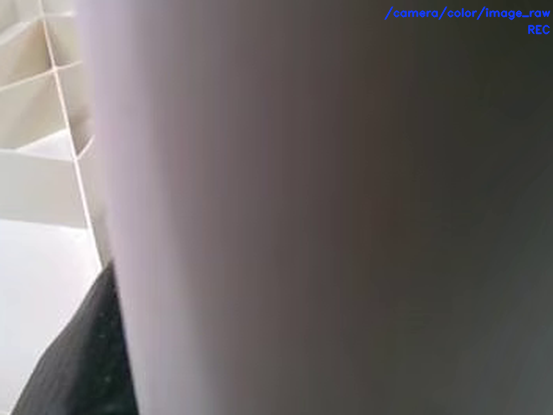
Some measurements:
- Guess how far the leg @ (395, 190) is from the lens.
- 0.045 m
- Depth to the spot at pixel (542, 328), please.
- 0.051 m
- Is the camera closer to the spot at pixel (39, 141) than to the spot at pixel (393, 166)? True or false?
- False
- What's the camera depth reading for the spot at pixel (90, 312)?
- 0.070 m
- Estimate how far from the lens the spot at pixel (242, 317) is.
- 0.053 m
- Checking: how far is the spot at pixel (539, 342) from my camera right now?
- 0.052 m
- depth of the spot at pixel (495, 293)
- 0.049 m
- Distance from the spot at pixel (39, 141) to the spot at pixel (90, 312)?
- 0.279 m
